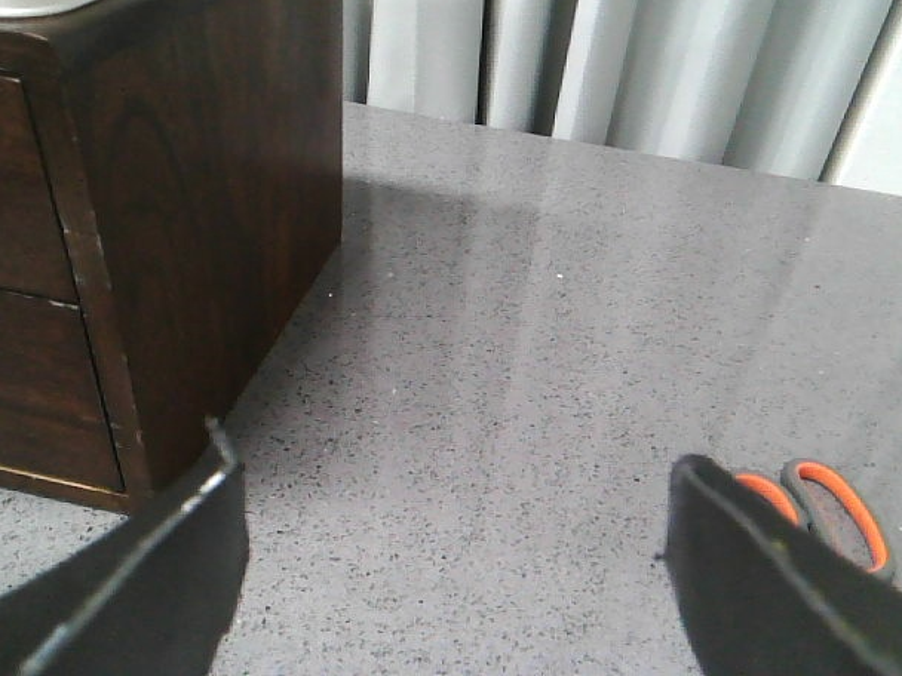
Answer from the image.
To slide the drawer at x=49, y=432 away from the centre of the photo, which side of it should I push, left or right?

right

Which way must the camera pan, left or right, for the drawer at x=49, y=432 to arrive at the middle of the frame?

left

In the camera's view, would moving the gripper a little to the right bring it sideways nearer to the scissors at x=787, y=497?

yes

